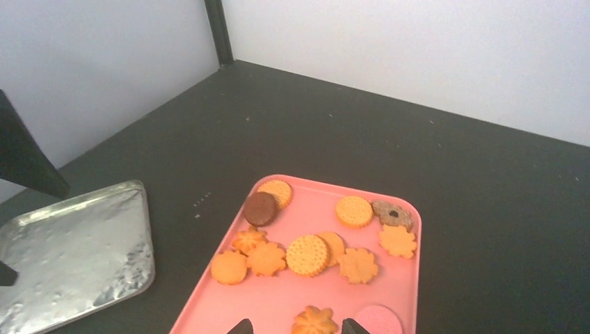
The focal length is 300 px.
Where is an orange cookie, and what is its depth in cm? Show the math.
Position in the image: (353, 207)
Opposite edges: (336, 212), (372, 212)
Span in the image = 372 − 336 = 36 px
Actual span ≈ 4.5 cm
Distance from the camera = focal length × actual span / span in the image = 300 × 4.5 / 36 = 37.5 cm
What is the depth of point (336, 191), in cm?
41.2
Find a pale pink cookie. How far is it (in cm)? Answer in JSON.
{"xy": [376, 316], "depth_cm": 29.2}
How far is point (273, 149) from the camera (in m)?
0.494
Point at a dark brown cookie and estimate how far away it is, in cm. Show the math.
Position in the image: (261, 207)
Opposite edges: (243, 209), (278, 209)
Span in the image = 278 − 243 = 35 px
Actual span ≈ 4.4 cm
Distance from the camera = focal length × actual span / span in the image = 300 × 4.4 / 35 = 37.7 cm
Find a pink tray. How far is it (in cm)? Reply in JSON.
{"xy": [267, 299], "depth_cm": 31.5}
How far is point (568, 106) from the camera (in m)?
0.456
